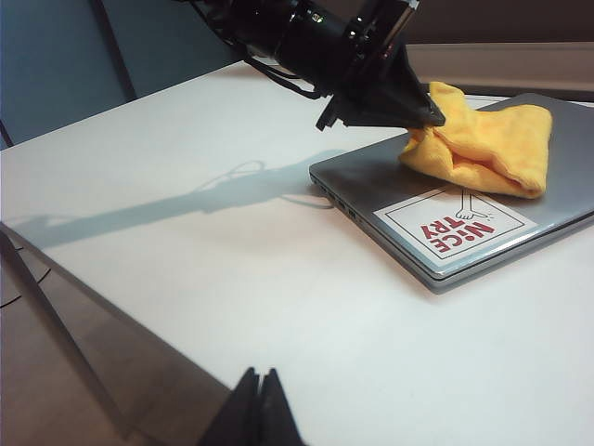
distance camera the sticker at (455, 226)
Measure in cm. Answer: 33.9 centimeters
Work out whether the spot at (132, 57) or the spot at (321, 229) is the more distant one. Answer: the spot at (132, 57)
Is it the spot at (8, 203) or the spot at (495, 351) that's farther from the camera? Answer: the spot at (8, 203)
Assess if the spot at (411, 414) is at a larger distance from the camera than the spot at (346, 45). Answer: no
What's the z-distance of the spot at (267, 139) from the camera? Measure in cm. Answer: 62.2 centimeters
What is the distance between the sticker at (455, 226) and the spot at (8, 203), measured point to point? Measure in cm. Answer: 57.3 centimeters
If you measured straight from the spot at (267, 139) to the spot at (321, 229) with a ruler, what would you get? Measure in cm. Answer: 26.5 centimeters
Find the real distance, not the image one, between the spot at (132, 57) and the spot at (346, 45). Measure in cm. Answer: 203.0 centimeters
